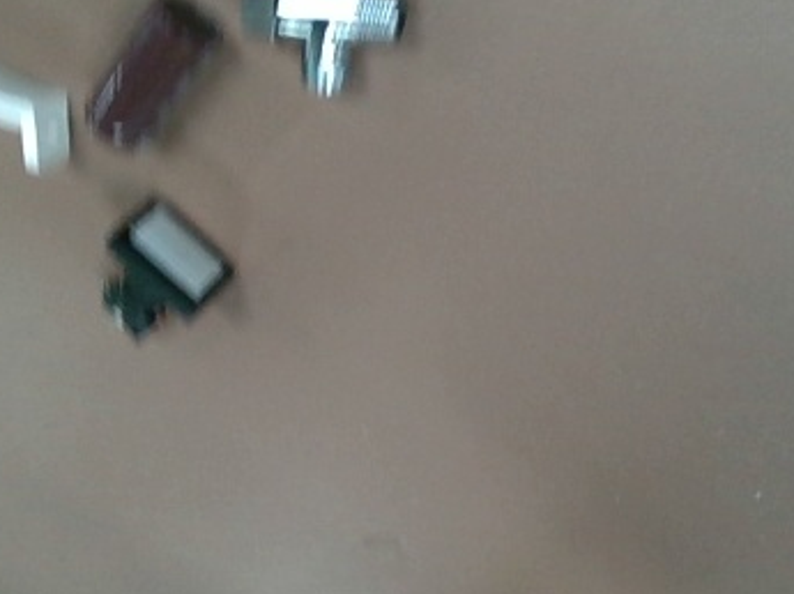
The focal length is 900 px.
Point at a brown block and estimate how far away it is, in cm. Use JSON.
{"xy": [153, 72], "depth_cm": 34.2}
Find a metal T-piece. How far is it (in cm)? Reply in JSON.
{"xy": [332, 14], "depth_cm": 31.5}
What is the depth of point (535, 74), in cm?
32.5
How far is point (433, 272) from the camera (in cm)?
37.6
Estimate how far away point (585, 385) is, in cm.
38.2
